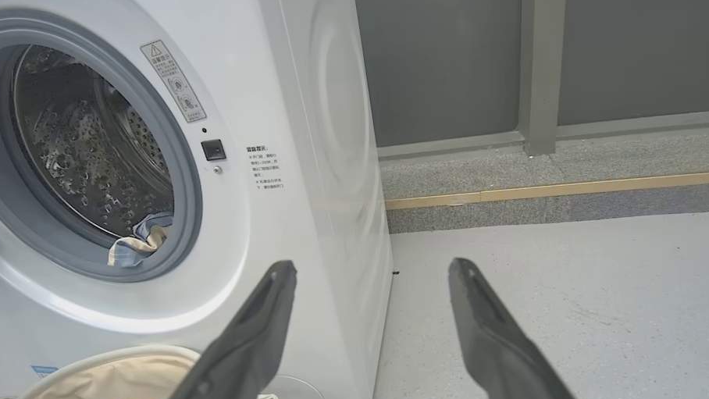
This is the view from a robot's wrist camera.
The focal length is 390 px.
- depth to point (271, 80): 35.9 cm.
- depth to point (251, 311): 9.0 cm.
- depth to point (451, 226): 109.4 cm.
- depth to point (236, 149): 39.6 cm.
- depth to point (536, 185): 100.8 cm.
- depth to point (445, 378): 65.4 cm.
